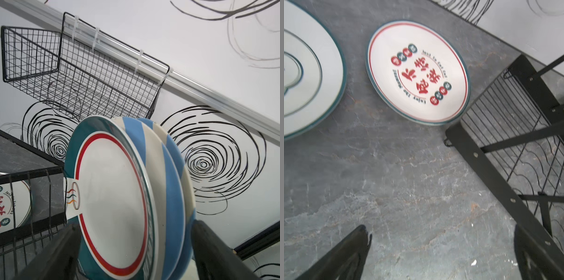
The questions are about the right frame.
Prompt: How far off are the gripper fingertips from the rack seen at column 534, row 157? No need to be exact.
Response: approximately 348 mm

